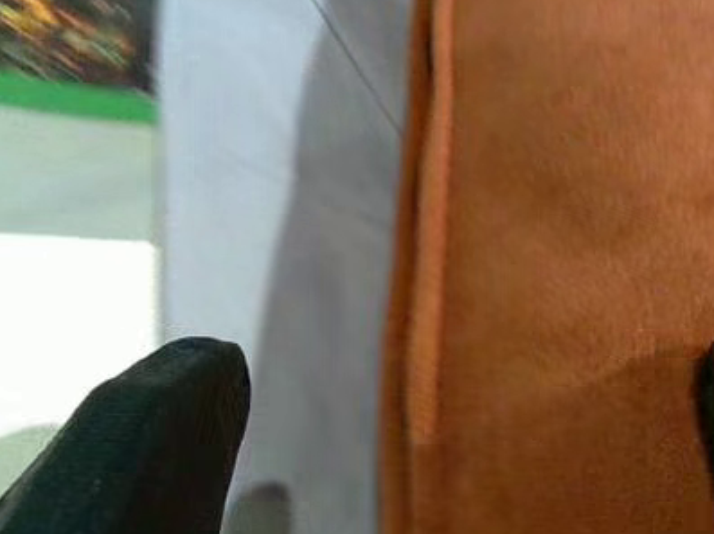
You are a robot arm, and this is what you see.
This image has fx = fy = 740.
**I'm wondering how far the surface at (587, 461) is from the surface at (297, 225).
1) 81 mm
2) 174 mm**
1

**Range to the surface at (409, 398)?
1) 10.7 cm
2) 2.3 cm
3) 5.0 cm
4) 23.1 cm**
1

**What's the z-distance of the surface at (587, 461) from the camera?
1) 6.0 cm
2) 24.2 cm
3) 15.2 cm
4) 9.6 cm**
4

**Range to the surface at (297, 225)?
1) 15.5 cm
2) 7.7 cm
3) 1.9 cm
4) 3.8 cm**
1

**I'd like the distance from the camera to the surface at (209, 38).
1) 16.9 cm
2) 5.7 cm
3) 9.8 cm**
1

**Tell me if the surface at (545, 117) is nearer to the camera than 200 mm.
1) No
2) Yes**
2

